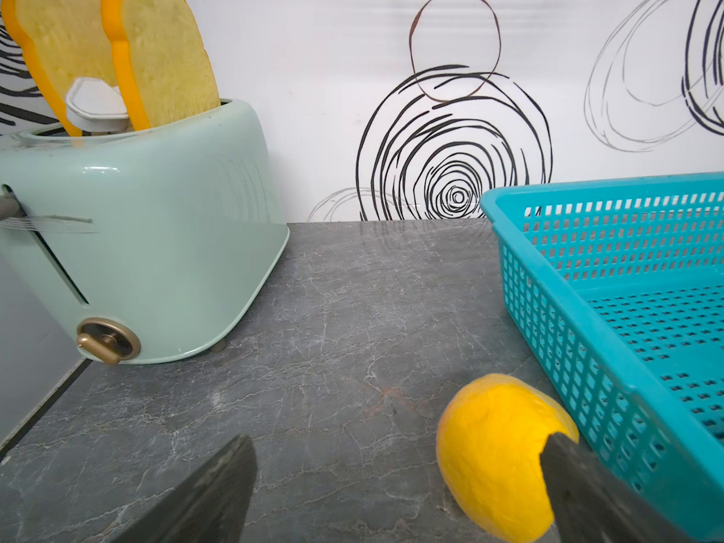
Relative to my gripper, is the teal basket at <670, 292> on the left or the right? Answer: Right.
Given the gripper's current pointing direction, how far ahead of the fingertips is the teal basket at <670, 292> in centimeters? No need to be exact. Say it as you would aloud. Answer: Twenty-two centimetres.
